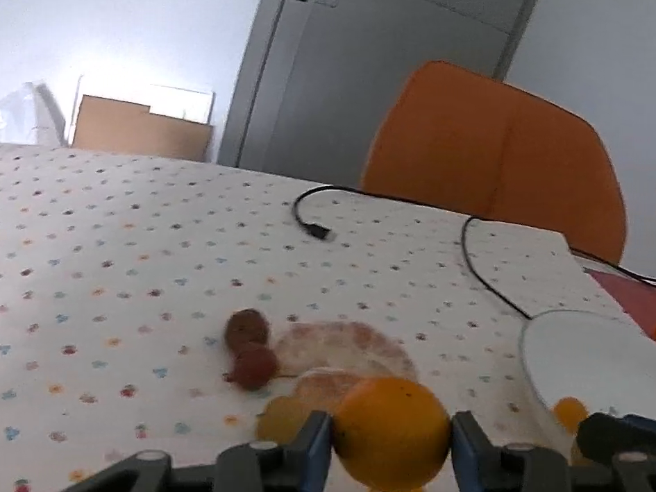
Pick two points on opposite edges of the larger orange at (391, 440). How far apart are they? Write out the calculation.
Actual span ~ 3.3 cm
Edge pixels: (391, 377), (391, 491)
Span in pixels = 491 - 377 = 114 px
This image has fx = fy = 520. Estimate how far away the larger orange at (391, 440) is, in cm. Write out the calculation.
Depth = focal length * actual span / span in pixels = 520 * 3.3 / 114 = 15.1 cm
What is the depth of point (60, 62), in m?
1.26
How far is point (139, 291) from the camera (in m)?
0.29
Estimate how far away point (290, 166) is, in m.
1.70
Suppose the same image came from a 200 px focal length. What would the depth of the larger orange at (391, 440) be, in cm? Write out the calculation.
Depth = focal length * actual span / span in pixels = 200 * 3.3 / 114 = 5.8 cm
